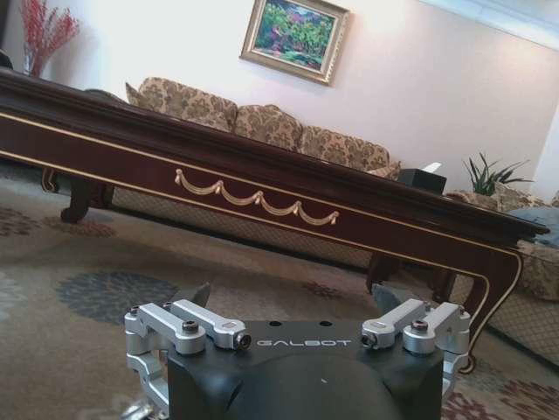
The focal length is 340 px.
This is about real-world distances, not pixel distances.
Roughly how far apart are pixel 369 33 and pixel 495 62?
1.22 meters

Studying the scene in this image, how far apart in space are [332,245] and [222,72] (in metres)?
1.76

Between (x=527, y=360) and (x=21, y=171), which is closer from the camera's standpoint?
(x=527, y=360)

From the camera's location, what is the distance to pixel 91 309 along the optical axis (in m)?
0.84

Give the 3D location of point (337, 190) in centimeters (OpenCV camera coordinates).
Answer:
(17.1, -6.1, 94.3)

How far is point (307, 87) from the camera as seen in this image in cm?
295.9

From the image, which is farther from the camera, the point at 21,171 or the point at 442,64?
the point at 442,64

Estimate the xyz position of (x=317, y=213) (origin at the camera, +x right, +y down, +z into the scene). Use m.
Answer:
(0.117, 0.004, 0.952)

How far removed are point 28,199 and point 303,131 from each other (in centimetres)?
189.4

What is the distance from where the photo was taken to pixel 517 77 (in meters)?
3.14

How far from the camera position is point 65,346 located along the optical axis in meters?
0.67

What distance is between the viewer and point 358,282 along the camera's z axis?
6.397 ft

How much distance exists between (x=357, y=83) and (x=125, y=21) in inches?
78.59

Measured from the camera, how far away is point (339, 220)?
962 millimetres

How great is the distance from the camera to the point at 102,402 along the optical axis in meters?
0.56

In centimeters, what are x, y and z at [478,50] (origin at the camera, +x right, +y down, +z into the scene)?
(184.1, -147.1, 307.5)

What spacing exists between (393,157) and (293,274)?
6.052 ft

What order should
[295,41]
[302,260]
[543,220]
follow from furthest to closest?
[295,41], [302,260], [543,220]

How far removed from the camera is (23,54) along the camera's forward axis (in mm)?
2683

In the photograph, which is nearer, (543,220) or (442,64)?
(543,220)

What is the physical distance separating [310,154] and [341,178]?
1.77 metres

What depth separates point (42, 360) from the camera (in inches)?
24.17

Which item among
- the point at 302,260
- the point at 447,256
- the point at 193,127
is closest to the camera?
the point at 193,127
